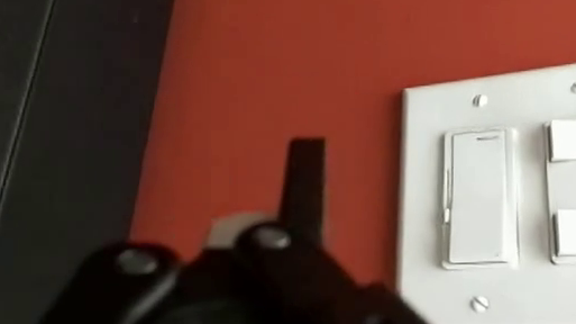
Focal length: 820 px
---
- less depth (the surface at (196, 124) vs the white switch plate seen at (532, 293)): The white switch plate seen at (532, 293).
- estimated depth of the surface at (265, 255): 4.7 inches.
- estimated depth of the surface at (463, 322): 13.3 inches.
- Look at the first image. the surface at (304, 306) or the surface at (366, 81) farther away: The surface at (366, 81).
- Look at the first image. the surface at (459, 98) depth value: 15.0 inches.
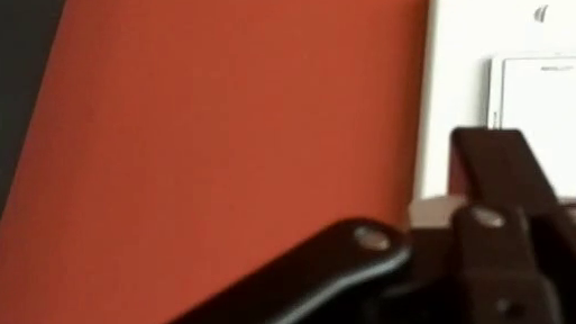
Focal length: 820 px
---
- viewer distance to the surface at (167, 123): 11.4 inches.
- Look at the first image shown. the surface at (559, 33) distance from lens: 14.7 inches.
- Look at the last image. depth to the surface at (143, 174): 11.3 inches.
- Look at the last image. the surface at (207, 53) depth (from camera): 11.6 inches.
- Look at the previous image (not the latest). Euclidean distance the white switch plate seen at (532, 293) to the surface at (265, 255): 9.4 inches.
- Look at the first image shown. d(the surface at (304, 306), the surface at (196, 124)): 13.5 inches.
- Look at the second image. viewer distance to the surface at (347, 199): 10.2 inches.
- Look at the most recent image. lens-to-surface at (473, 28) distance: 10.3 inches.
